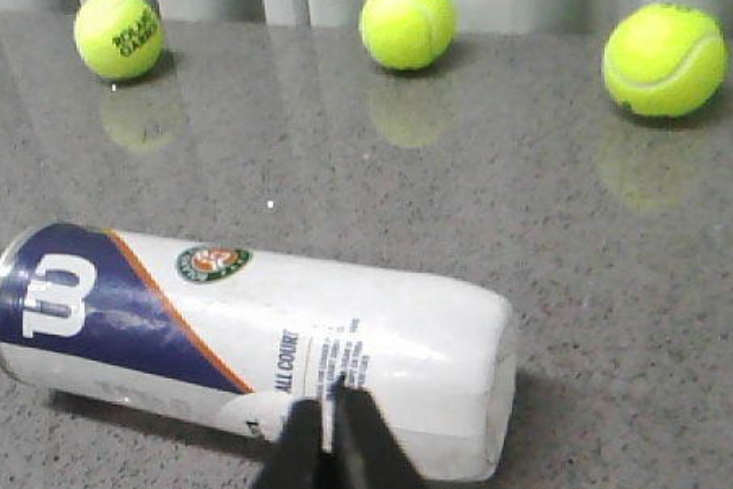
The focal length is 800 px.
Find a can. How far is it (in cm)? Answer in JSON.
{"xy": [202, 333], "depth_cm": 29.9}
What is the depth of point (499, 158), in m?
0.495
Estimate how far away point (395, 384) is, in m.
0.273
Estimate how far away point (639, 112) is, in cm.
49.0
